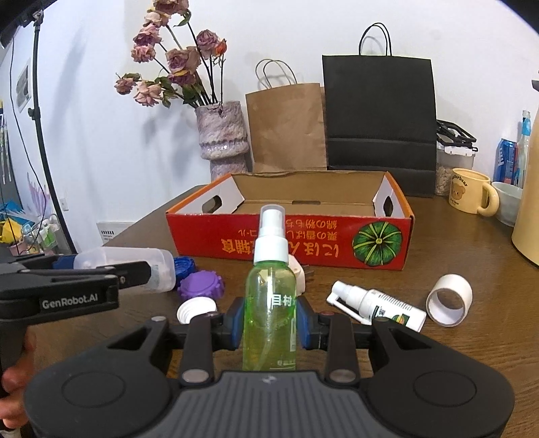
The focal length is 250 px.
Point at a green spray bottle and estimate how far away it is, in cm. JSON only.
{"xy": [270, 285], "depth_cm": 13.2}
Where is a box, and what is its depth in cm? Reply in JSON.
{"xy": [349, 219], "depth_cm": 26.7}
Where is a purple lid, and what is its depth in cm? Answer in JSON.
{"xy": [202, 283], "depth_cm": 27.7}
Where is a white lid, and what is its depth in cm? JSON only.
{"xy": [197, 306], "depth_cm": 24.4}
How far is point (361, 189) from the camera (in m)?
0.465
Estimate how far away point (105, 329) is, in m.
0.242
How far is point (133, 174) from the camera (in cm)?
89.8
